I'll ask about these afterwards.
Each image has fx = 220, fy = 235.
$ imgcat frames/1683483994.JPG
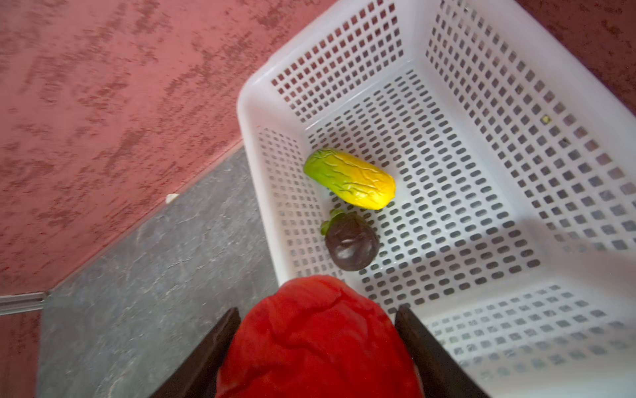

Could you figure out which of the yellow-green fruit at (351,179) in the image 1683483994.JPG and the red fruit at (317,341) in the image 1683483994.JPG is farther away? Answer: the yellow-green fruit
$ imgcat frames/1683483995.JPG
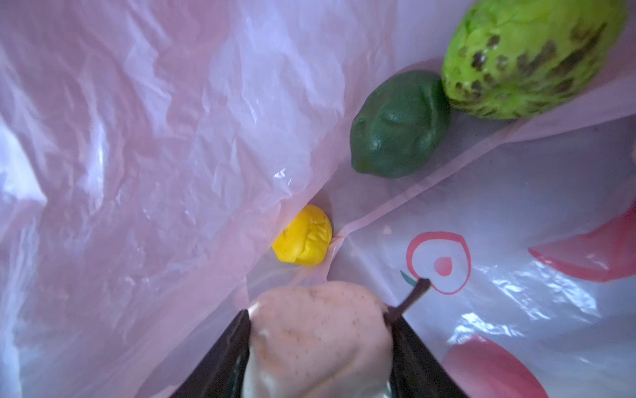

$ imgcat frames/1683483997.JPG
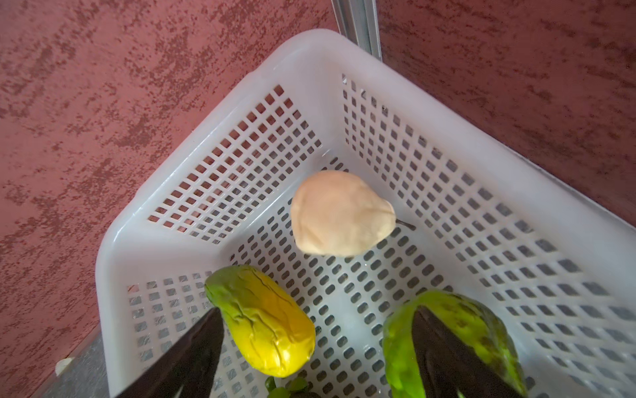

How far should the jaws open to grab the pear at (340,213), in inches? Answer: ~3.3 inches
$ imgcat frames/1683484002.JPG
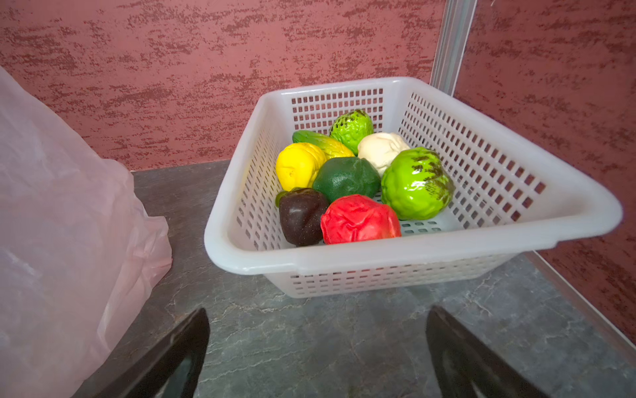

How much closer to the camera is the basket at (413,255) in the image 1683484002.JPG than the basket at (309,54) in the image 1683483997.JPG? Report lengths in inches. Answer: 1.7 inches
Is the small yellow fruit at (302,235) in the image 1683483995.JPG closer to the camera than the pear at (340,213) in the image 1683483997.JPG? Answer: no
